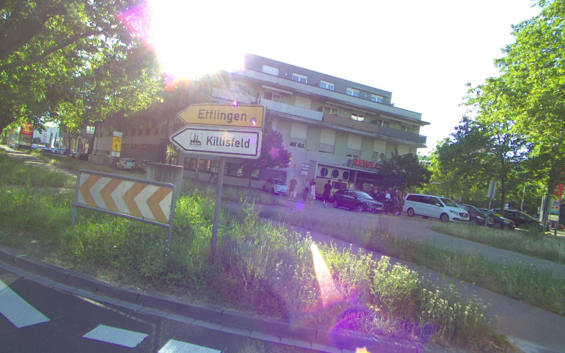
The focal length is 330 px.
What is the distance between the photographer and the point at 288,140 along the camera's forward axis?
3786cm

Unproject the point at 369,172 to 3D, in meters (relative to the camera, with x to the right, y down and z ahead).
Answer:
(10.40, -0.42, 40.19)

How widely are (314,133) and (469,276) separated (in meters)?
33.1

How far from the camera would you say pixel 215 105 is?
2921 centimetres

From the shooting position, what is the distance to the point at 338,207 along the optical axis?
78.7 feet

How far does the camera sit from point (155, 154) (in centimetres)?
4684

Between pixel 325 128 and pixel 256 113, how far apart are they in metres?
11.0

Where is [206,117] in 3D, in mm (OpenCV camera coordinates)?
(-8604, -6372, 37048)

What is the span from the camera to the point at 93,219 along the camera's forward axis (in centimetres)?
593

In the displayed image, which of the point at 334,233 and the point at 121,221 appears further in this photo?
the point at 334,233

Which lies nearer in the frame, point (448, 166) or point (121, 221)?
point (121, 221)

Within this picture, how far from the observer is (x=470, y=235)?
14707 mm

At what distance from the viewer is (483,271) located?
6.86 metres

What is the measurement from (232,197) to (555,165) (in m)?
20.3

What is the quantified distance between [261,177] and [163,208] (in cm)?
3192

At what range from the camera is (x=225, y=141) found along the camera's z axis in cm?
482

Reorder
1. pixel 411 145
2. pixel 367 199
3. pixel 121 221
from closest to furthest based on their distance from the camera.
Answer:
pixel 121 221 < pixel 367 199 < pixel 411 145

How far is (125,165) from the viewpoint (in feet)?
125

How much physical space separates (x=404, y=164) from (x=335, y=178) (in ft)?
25.5

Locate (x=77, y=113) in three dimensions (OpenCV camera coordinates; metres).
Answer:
(-32.14, -9.45, 51.22)

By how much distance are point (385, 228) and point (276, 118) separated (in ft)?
91.2

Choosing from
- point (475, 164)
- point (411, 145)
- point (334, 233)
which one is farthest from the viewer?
point (411, 145)

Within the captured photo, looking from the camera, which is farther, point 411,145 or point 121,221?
point 411,145
